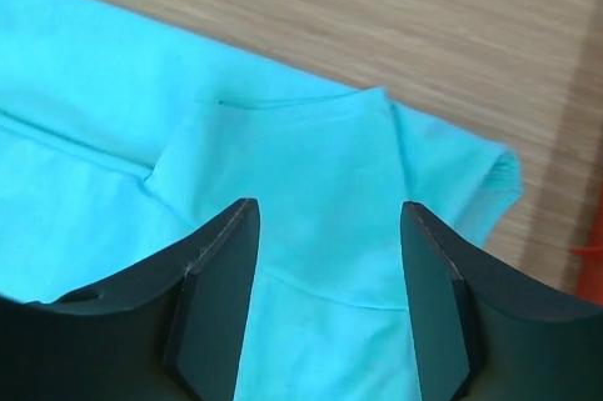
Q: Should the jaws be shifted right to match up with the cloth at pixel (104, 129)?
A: No
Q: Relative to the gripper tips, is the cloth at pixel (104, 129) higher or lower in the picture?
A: Higher
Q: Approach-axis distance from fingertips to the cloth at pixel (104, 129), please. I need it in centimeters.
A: About 14.2 cm
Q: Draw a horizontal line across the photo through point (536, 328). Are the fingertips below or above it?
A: Above
